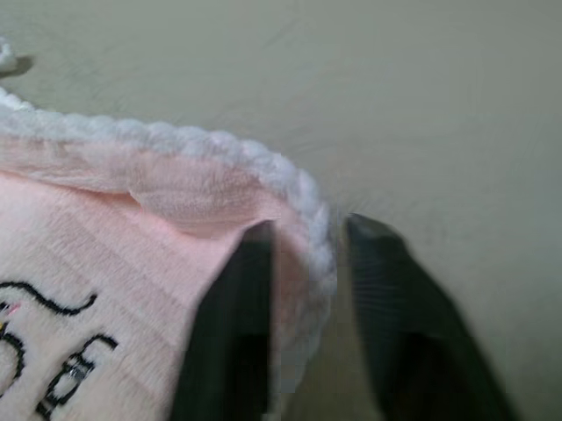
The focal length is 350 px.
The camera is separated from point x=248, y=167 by 9.6 cm.
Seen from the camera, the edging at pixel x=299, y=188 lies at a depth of 9.4 cm.
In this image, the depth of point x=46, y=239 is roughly 10.5 cm.
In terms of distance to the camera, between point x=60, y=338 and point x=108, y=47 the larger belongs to point x=108, y=47.
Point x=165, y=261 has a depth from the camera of 10.7 cm.
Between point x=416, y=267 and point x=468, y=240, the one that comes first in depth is point x=416, y=267.
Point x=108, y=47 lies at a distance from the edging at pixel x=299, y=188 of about 20.7 cm.
